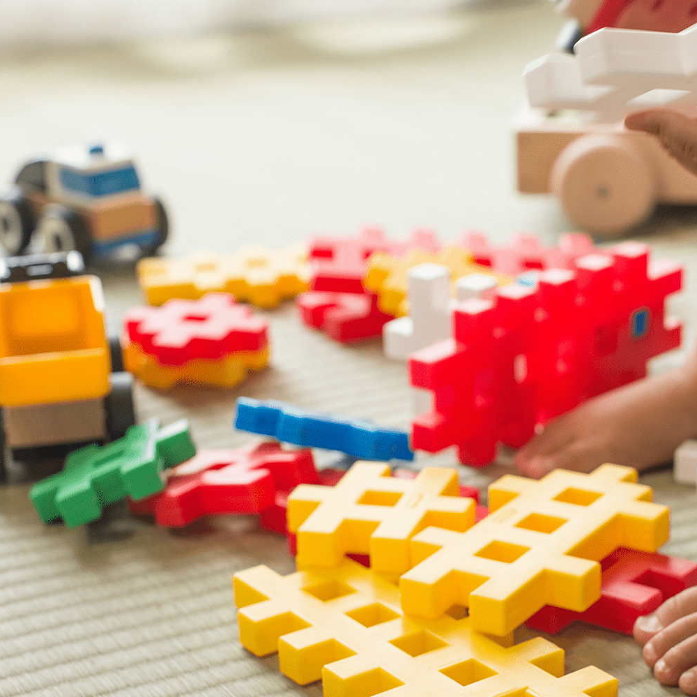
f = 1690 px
From the look of it, the wooden toy truck at <601, 170> is 43.6 inches from the camera.
Of the red interlocking block at <543, 351> and the yellow interlocking block at <532, 548>, the more distant from the viewpoint is the red interlocking block.
A straight line from the wooden toy truck at <601, 170> to the red interlocking block at <543, 351> would be 12.2 inches long.
The longest side of the yellow interlocking block at <532, 548> is approximately 4.4 inches.
